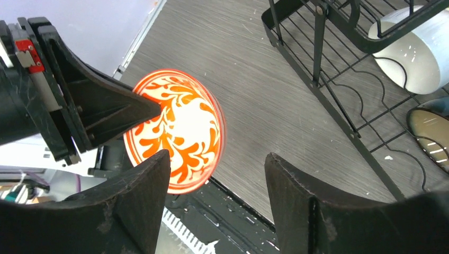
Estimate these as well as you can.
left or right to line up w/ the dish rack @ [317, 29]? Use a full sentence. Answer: The side of the gripper that the dish rack @ [317, 29] is on is the right.
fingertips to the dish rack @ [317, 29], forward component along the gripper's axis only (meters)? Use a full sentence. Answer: Counting only the direction the gripper points, the dish rack @ [317, 29] is ahead of the jaw tips by 0.12 m.
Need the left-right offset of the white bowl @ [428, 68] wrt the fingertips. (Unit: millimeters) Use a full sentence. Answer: Laterally, the white bowl @ [428, 68] lies away from the gripper tips by 263 mm right.
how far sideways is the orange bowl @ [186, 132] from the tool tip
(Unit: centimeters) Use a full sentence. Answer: The lateral move that lines the hand up with the orange bowl @ [186, 132] is 4 cm left.
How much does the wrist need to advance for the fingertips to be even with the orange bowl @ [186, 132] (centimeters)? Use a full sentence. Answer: The along-axis distance from the fingertips to the orange bowl @ [186, 132] works out to 8 cm.
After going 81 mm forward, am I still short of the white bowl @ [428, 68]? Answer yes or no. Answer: yes
